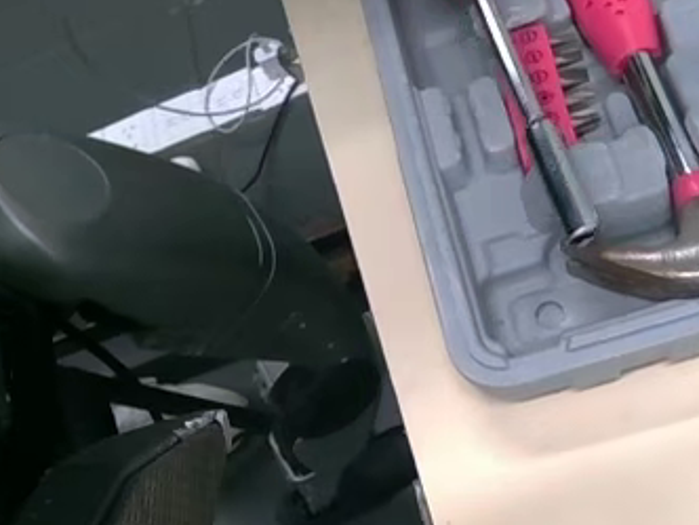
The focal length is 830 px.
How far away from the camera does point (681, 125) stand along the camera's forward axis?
229 millimetres

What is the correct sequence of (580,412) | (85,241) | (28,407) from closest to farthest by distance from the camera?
(580,412)
(28,407)
(85,241)

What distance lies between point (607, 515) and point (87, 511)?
0.17m

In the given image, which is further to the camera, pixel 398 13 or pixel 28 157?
pixel 28 157

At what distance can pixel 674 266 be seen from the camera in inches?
8.27

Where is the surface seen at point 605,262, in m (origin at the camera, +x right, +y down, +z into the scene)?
(0.069, 0.000, 0.218)

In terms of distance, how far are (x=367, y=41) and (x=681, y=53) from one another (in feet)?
0.36

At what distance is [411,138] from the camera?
24.8 cm

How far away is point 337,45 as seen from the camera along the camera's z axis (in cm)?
30.3

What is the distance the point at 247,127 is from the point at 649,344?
1.03 m

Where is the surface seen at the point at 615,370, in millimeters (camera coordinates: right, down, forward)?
(71, 28, 213)

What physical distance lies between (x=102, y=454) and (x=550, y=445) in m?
0.16

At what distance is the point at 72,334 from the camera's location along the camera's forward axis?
425 mm

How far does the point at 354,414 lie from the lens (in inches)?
27.09

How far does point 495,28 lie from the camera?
0.24m

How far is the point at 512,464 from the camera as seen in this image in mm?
218

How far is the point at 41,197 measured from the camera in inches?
15.46

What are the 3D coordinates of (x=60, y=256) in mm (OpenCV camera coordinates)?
(-130, -2, 390)

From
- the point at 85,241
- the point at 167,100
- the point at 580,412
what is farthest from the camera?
the point at 167,100

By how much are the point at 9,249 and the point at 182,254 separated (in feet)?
0.30

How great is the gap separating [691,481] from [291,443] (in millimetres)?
542

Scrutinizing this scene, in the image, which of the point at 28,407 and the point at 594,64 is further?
the point at 28,407
